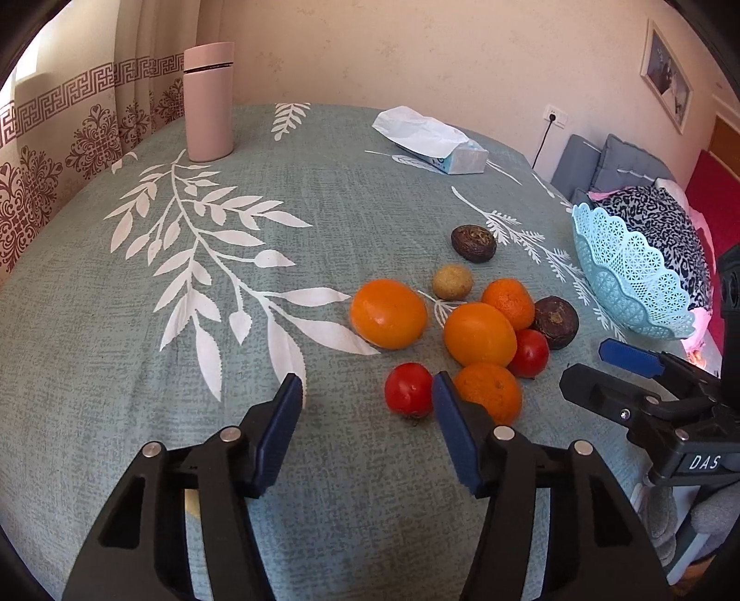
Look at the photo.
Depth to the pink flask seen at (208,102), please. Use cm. Close to 23.6 cm.
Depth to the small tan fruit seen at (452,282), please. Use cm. Close to 18.0 cm.
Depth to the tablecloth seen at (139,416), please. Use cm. Close to 9.9 cm.
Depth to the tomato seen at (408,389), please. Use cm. Close to 12.2 cm.
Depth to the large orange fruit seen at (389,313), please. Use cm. Close to 14.2 cm.
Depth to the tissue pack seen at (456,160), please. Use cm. Close to 33.4 cm.
